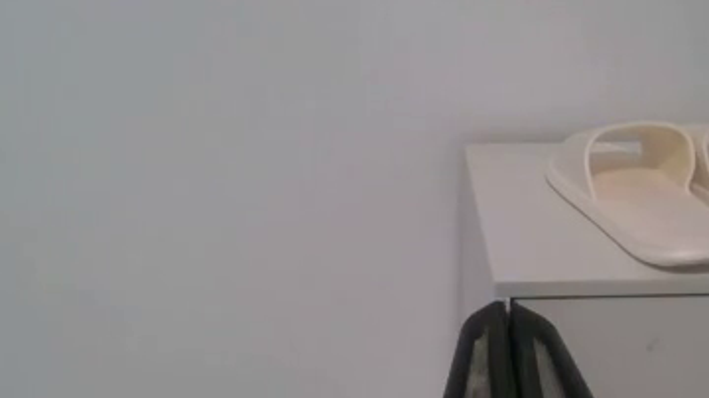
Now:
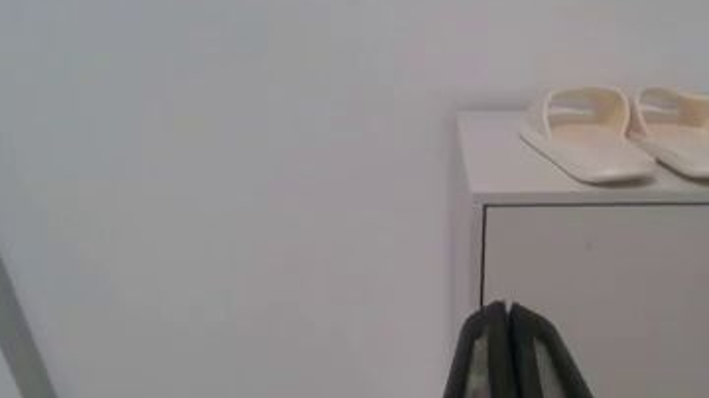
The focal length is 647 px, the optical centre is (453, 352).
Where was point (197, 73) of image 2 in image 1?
[144, 97]
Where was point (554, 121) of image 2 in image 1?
[596, 167]
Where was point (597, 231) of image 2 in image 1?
[663, 328]
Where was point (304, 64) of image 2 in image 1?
[276, 85]
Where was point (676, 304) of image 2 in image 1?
out of view
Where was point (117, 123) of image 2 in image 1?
[46, 158]
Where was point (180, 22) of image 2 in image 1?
[118, 34]
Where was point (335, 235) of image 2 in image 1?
[319, 289]
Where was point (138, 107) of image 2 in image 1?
[72, 139]
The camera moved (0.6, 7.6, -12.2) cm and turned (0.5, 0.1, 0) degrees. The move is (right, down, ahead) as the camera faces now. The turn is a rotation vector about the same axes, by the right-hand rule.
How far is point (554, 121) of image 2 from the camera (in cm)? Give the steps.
In image 1: (596, 167)
Lens distortion: small
Corrected for the turn = (596, 167) rotated by (-0.5, -0.1, 0) degrees = (594, 173)
Disparity in y = 173 - 121 = 52 px
Pixels from centre = 173 - 352 = -179 px
Depth = (focal length * move down - pixels from centre * move ahead) / disparity = (647 * 7.6 - (-179) * (-12.2)) / 52 = (4917.2 - 2183.8) / 52 = 2733.4 / 52 = 52.6 cm
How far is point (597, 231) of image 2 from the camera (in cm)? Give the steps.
In image 1: (663, 328)
Lens distortion: small
Corrected for the turn = (663, 328) rotated by (-0.5, -0.1, 0) degrees = (662, 334)
Disparity in y = 334 - 231 = 103 px
Pixels from centre = 334 - 352 = -18 px
Depth = (focal length * move down - pixels from centre * move ahead) / disparity = (647 * 7.6 - (-18) * (-12.2)) / 103 = (4917.2 - 219.6) / 103 = 4697.6 / 103 = 45.6 cm
